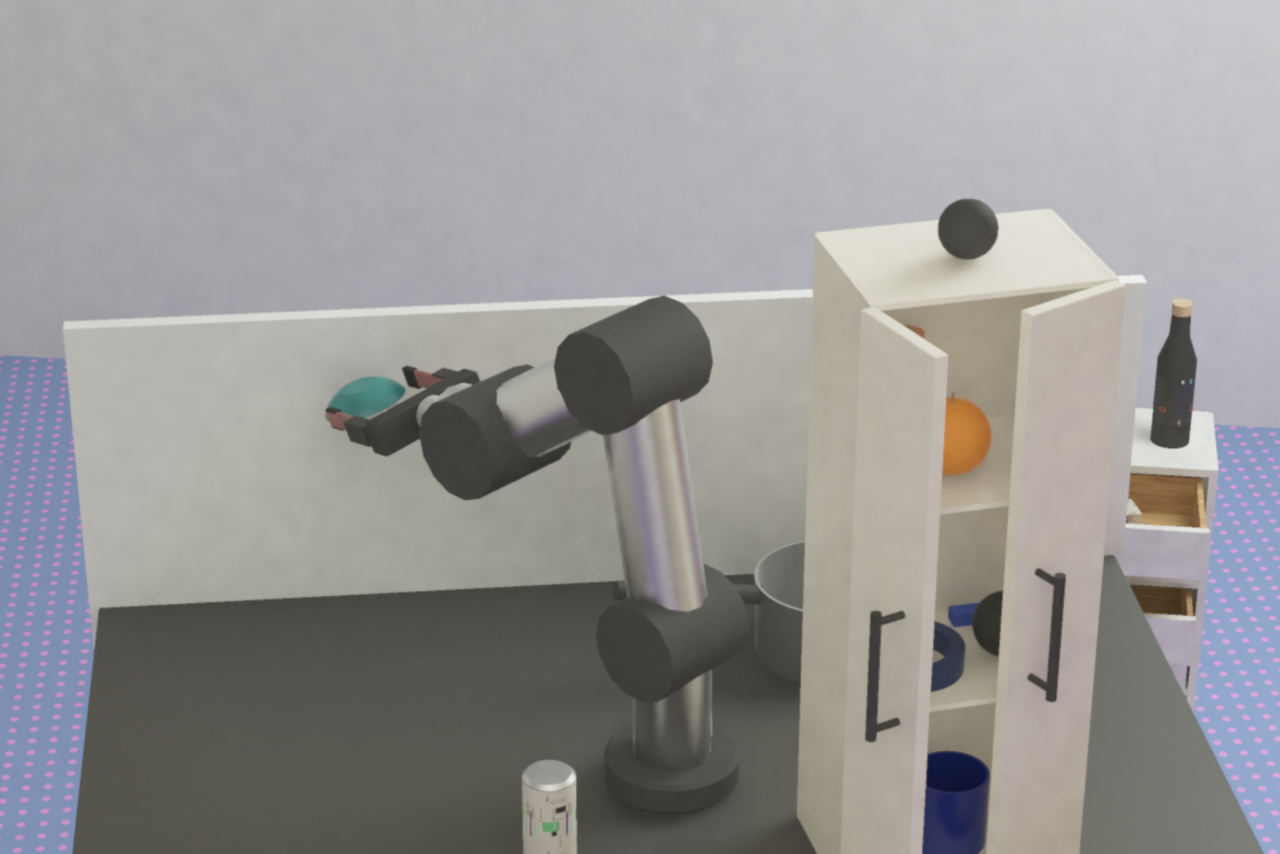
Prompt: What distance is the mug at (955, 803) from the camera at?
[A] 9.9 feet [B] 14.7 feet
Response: A

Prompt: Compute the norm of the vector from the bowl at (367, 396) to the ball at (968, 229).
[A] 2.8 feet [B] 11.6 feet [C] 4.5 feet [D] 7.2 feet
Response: A

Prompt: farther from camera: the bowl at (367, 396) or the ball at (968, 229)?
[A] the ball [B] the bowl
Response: B

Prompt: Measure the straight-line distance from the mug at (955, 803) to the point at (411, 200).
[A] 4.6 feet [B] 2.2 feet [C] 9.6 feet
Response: C

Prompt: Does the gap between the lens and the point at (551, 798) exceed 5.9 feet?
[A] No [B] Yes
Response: B

